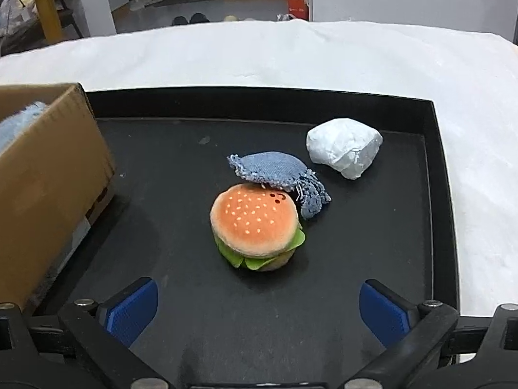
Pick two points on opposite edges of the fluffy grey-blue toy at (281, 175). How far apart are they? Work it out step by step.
Actual span ≈ 5.2 cm
Endpoints: (249, 155), (325, 204)
Span in pixels = √((325 - 249)² + (204 - 155)²) = 90 px
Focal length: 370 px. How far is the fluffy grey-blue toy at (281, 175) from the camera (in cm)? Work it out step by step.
Depth = focal length × actual span / span in pixels = 370 × 5.2 / 90 = 21.4 cm
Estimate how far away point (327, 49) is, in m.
0.42
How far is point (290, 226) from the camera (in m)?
0.18
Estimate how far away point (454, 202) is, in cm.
20.6
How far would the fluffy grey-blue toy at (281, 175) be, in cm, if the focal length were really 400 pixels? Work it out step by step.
Depth = focal length × actual span / span in pixels = 400 × 5.2 / 90 = 23.1 cm
